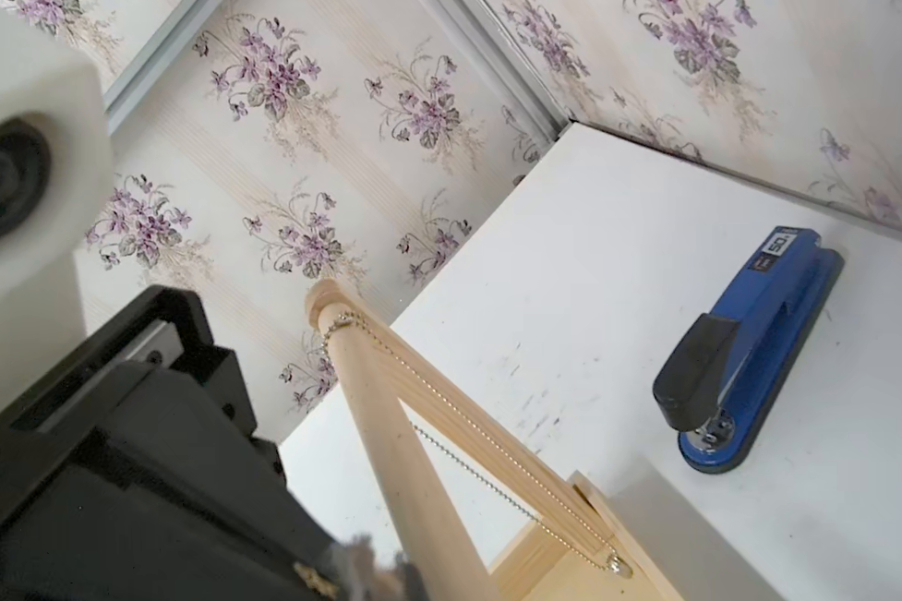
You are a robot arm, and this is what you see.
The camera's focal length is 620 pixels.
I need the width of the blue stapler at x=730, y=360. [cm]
Around 6.3 centimeters, I'd say.

